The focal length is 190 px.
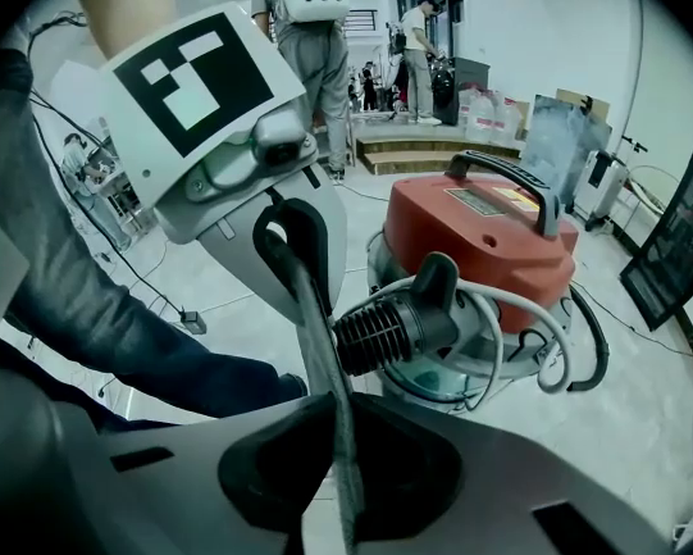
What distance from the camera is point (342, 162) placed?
1351 mm

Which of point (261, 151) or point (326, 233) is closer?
point (261, 151)

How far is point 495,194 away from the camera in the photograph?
0.191 meters

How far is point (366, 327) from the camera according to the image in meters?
0.141

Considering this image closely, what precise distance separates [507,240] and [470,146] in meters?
2.253

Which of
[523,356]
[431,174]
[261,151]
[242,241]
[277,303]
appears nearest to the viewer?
[261,151]

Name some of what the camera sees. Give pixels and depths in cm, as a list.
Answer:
- inlet [396,330]: 13.5 cm
- carry handle [502,164]: 14.8 cm
- red vacuum cleaner [484,244]: 12.6 cm

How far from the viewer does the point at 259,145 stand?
3.26 inches

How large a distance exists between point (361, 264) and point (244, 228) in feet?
2.359

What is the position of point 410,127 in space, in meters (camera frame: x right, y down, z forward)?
(0.667, -1.605, 1.758)

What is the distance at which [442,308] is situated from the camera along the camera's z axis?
135mm

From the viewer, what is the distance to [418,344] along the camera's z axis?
13.2 cm

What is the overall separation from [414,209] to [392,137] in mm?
2018

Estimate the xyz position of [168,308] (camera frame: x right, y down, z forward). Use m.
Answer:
(-0.908, 0.133, 0.768)

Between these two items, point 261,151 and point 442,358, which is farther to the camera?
point 442,358

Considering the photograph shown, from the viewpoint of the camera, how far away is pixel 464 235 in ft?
0.430

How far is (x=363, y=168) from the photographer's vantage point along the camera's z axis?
5.275 ft

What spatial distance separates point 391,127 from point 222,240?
2.355 metres
